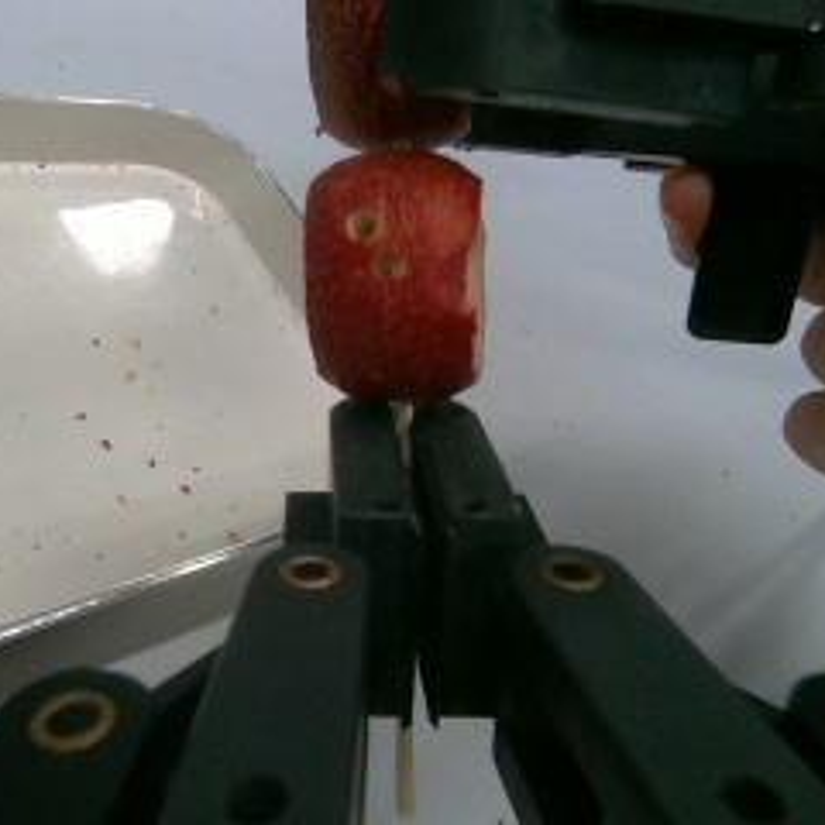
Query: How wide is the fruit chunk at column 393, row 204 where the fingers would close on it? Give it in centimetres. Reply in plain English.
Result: Around 2.0 cm, I'd say.
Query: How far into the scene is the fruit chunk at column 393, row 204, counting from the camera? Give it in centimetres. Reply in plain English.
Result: Roughly 8.2 cm.
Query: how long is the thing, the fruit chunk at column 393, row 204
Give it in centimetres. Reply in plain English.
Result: Estimated 2.8 cm.
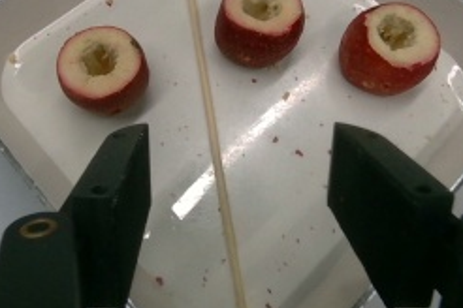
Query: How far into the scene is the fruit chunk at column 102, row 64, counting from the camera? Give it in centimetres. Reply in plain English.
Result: Roughly 13.8 cm.
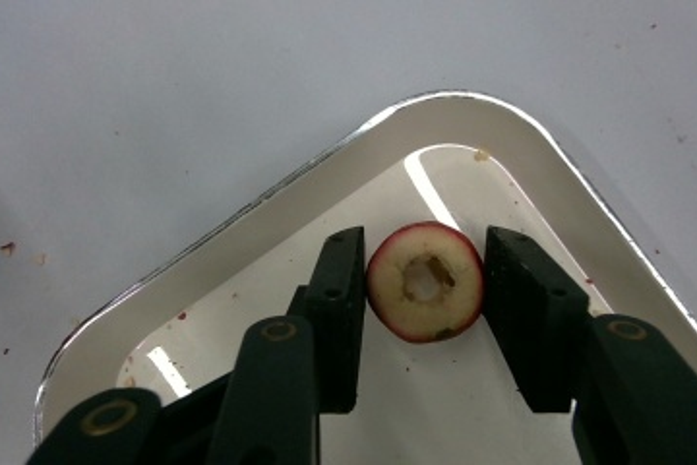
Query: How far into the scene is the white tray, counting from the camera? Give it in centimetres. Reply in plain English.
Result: Roughly 12.0 cm.
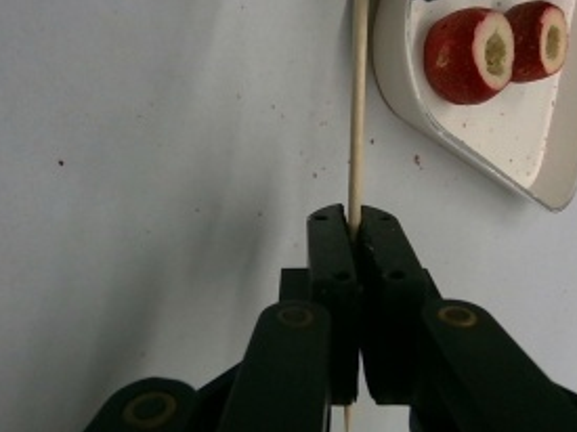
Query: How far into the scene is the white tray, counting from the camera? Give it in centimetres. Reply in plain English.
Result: Roughly 20.8 cm.
